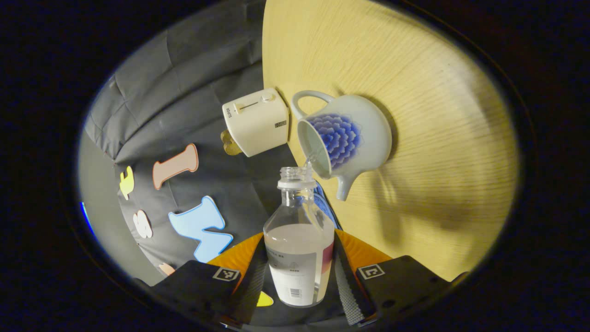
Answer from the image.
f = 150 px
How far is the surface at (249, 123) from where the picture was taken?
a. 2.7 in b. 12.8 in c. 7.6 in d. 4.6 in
b

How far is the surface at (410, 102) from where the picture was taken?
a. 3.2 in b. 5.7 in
a

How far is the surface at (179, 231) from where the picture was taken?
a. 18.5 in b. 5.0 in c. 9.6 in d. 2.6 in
a

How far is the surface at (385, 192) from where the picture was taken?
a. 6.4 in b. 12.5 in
a

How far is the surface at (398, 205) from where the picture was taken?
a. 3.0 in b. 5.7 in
b

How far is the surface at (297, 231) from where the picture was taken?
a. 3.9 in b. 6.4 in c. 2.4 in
a

